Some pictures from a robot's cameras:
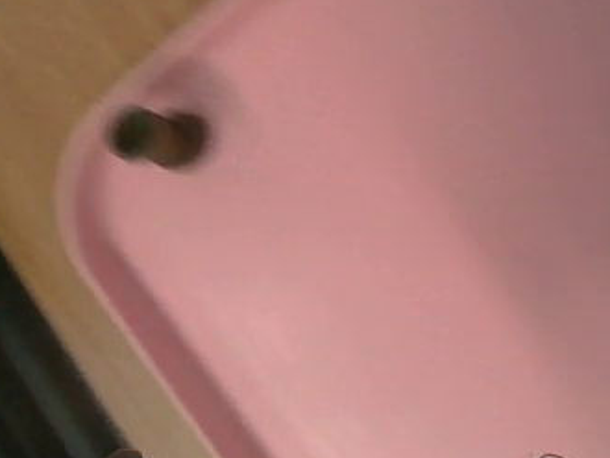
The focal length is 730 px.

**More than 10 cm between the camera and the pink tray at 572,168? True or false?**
True.

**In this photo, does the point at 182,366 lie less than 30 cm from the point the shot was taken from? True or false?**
True.

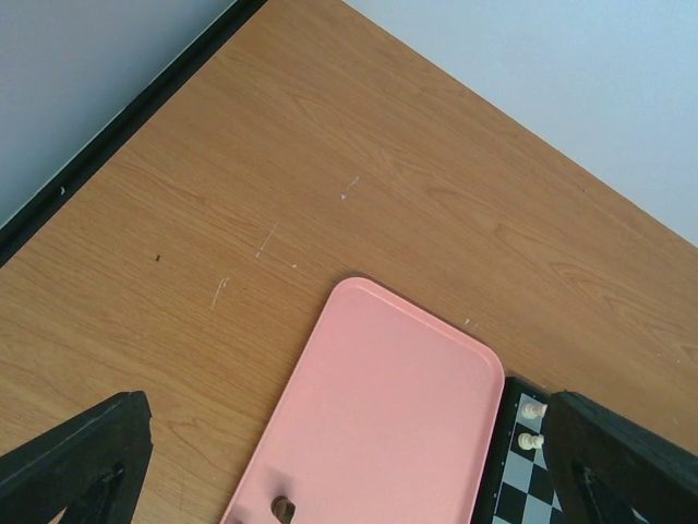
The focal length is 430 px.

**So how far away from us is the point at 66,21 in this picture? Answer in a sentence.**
The camera is 36.5 cm from the point at 66,21.

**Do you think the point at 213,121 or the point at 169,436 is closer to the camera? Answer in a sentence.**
The nearer one is the point at 169,436.

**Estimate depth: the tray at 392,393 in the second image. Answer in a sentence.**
It's about 44.0 cm away.

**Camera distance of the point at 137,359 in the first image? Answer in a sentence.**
That's 21.5 cm.

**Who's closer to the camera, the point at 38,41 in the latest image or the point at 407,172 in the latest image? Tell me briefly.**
The point at 38,41 in the latest image, I think.

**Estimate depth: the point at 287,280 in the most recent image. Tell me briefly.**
Roughly 44.6 cm.

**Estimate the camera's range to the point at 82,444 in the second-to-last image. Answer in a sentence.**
It's about 22.5 cm away.

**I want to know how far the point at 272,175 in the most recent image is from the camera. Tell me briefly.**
Around 48.1 cm.

